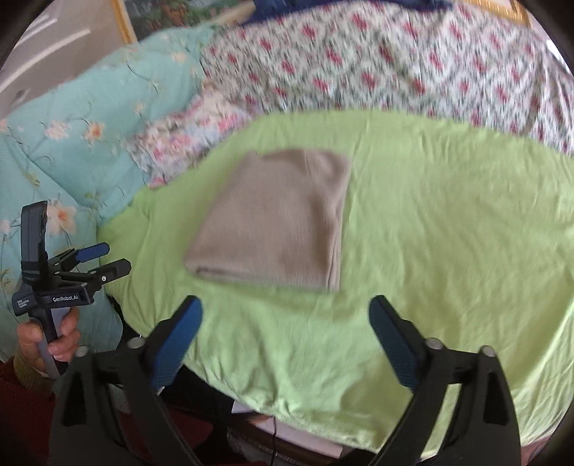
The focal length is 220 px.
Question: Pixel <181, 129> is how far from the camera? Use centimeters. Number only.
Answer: 59.7

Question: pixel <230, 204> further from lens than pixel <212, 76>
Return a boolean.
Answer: False

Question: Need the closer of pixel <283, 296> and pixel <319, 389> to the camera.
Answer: pixel <319, 389>

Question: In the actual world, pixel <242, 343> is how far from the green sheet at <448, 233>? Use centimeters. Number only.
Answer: 32.3

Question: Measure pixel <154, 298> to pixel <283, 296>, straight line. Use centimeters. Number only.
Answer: 23.3

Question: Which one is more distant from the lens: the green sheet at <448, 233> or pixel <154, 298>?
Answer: pixel <154, 298>

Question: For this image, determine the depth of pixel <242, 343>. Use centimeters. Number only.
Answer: 24.4

